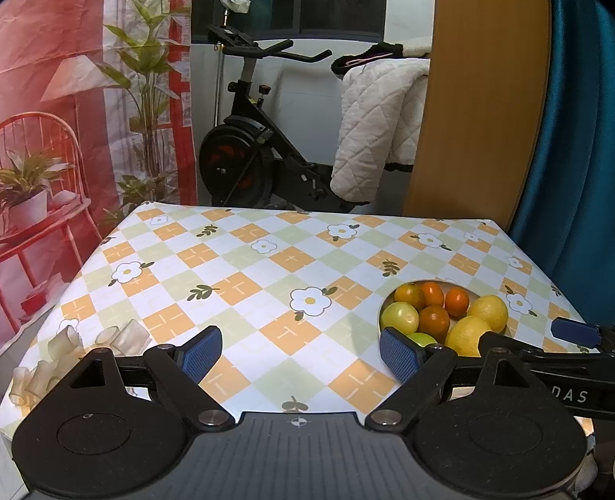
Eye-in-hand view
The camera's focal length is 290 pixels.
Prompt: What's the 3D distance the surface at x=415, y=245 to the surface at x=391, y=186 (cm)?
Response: 73.4 centimeters.

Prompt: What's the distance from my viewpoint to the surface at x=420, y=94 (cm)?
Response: 78.9 centimeters.

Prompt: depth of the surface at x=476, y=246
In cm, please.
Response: 55.2 centimeters.

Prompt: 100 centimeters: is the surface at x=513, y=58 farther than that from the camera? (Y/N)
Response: N.

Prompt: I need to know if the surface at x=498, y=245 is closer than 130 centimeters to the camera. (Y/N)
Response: Y.

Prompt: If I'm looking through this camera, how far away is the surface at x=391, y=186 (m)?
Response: 1.208 meters.

